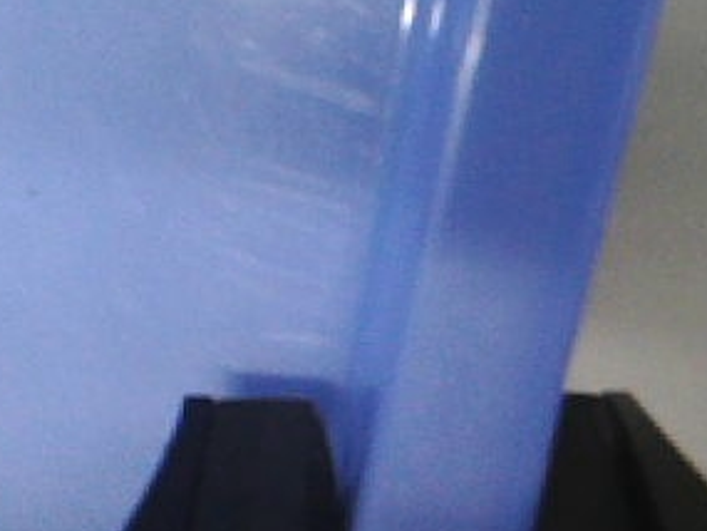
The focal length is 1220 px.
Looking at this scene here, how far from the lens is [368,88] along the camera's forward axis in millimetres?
130

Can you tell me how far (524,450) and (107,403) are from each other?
0.063 m

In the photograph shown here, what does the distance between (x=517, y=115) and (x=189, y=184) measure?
5.4cm

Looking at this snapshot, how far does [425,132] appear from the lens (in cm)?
12.7

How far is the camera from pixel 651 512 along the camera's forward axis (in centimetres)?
9.0

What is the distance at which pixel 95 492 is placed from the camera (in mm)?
142

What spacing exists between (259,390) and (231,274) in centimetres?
1.3

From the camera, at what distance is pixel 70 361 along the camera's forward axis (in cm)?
13.9

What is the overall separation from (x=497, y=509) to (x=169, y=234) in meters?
0.058

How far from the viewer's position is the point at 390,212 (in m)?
0.131

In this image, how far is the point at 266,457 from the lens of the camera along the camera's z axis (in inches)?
3.95

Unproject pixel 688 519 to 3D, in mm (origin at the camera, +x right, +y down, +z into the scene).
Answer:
(24, 18, 88)

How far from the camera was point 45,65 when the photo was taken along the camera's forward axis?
13.2 cm

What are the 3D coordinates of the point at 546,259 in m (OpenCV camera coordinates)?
(0.014, 0.000, 0.092)

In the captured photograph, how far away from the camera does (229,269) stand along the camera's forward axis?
0.445 feet

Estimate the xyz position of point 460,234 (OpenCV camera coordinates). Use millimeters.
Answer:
(8, -2, 93)

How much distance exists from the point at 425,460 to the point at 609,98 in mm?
30
